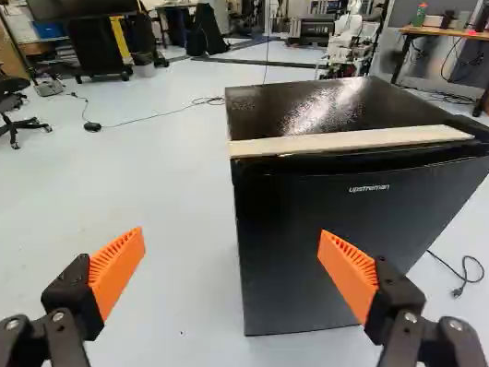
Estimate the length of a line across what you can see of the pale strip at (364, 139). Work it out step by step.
True span ≈ 43.2 cm
Edges: (228, 150), (464, 132)
Apparent span = √((464 − 228)² + (150 − 132)²) = 237 px
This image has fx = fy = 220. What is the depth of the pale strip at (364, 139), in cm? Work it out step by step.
Distance from the camera = focal length × true span / apparent span = 220 × 43.2 / 237 = 40.1 cm
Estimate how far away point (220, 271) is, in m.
1.06
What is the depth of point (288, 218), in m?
0.43
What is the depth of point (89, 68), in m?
4.06
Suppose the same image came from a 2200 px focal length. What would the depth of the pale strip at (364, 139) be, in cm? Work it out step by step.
Distance from the camera = focal length × true span / apparent span = 2200 × 43.2 / 237 = 401.0 cm
